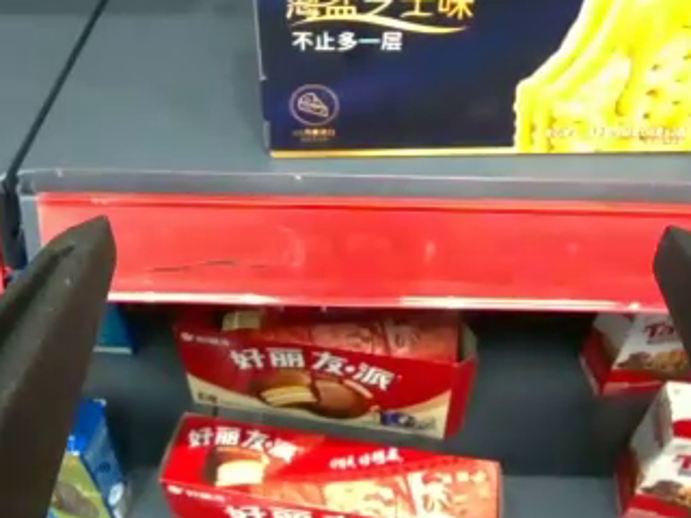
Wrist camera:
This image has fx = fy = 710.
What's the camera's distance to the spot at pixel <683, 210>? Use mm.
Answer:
Approximately 255 millimeters
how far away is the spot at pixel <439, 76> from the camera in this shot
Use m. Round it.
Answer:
Approximately 0.24 meters
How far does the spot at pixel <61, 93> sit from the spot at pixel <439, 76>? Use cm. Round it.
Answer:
Approximately 16 centimeters
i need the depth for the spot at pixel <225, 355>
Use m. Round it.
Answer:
Approximately 0.61 meters
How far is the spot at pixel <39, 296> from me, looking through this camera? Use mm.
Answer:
Approximately 98 millimeters
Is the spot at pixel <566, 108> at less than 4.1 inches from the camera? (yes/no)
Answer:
No
